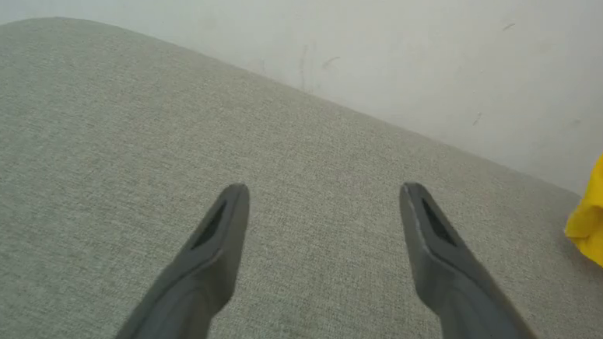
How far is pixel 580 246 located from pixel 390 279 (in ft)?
0.511

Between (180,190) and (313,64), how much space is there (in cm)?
35.7

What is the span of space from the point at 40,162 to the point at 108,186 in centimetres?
4.5

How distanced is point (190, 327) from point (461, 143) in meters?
0.552

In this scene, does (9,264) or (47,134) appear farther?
(47,134)

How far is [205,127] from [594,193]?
0.913 feet

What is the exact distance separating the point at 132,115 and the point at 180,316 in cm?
25.5

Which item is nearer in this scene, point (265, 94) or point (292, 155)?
point (292, 155)

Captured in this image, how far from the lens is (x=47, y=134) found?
0.859 ft

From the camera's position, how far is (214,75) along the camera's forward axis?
0.401 m

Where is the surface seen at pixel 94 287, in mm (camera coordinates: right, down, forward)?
(-94, 54, 190)

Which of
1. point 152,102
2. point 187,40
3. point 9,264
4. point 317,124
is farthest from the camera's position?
point 187,40

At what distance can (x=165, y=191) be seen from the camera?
24.2cm

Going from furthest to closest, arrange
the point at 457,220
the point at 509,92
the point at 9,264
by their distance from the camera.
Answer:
the point at 509,92
the point at 457,220
the point at 9,264

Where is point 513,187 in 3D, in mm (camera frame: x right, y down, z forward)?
(207, 19, 367)

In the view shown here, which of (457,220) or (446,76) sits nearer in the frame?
(457,220)

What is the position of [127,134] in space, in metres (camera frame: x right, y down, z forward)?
(-0.119, -0.025, 0.279)

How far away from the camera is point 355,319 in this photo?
0.203 meters

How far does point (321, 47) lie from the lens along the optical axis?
0.533m

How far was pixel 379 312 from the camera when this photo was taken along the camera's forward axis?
20.9cm

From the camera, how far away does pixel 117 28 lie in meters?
0.458

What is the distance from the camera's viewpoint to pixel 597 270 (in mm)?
287

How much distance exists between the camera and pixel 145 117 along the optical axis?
0.299 m
